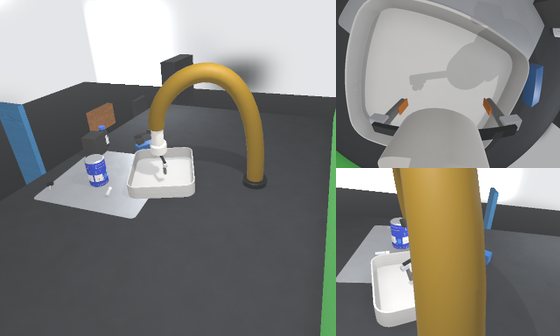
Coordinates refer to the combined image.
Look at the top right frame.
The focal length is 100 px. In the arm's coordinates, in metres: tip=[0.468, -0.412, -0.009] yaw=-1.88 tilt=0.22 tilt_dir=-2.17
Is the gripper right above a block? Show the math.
Block: pixel (533, 85)
Spot straight below the gripper: (440, 89)
Offset right in the image ≈ 0.216 m
Offset up in the image ≈ -0.002 m
Image right, in the arm's axes = (cos(yaw), sin(yaw)) = (cos(-1.88), sin(-1.88)) = (-0.304, -0.953)
Image up, in the arm's axes = (-sin(yaw), cos(yaw)) = (0.953, -0.304)
Move = offset right × image right + offset up × image up = 0.216 × (-0.304, -0.953) + (-0.002) × (0.953, -0.304) = (-0.068, -0.205) m
Target = tip + move = (0.468, -0.412) + (-0.068, -0.205) = (0.400, -0.617) m
Length of the move = √((-0.068)² + (-0.205)²) = 0.216 m
Lined up (within 0.02 m)? 0.216 ≥ 0.02, so no
